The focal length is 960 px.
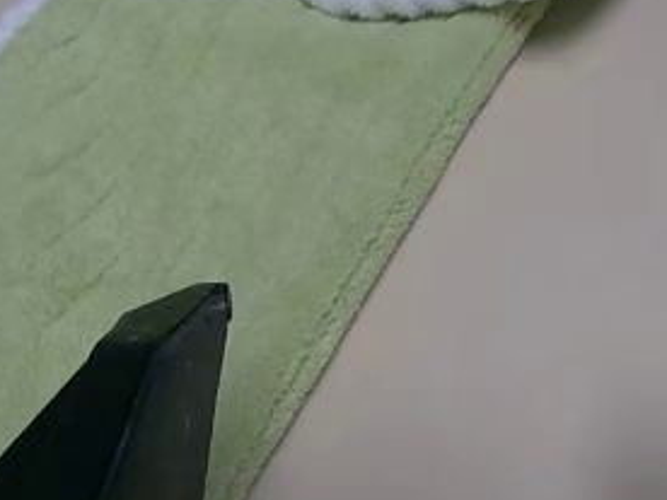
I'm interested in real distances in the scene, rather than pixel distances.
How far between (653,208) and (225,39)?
114 mm

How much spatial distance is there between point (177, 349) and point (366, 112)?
129 mm

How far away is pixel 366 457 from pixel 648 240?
7.5 centimetres

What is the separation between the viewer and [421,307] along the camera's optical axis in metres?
0.201

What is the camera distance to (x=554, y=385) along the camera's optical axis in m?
0.185

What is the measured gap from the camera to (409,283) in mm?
204

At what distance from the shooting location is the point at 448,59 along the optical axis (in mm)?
228

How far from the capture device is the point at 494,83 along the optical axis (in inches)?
8.95

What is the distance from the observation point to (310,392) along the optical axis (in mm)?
195

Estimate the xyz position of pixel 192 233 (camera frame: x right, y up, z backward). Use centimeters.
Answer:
(-3.1, 0.4, -21.2)

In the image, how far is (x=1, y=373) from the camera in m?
0.199

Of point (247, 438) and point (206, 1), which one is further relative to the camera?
point (206, 1)

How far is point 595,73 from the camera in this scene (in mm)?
227

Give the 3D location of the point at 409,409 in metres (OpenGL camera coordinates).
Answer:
(0.015, -0.032, -0.189)

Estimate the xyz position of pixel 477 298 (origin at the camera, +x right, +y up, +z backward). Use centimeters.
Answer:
(3.1, -1.0, -19.9)

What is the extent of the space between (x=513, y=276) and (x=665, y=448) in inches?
1.87

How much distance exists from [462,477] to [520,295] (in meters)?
0.041

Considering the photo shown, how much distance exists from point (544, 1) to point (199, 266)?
11.0 centimetres

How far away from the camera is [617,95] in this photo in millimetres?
222
